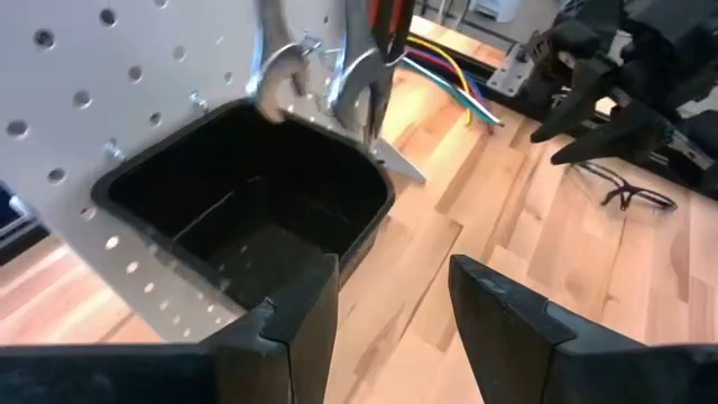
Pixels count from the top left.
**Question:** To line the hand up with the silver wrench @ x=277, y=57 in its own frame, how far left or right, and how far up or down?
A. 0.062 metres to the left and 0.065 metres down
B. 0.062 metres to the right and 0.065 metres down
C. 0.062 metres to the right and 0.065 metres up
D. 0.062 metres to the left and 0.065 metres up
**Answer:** D

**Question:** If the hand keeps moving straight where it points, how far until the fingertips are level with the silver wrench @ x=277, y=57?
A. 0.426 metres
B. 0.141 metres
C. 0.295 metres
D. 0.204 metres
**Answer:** B

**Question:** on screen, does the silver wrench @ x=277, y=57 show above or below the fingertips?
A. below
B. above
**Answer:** B

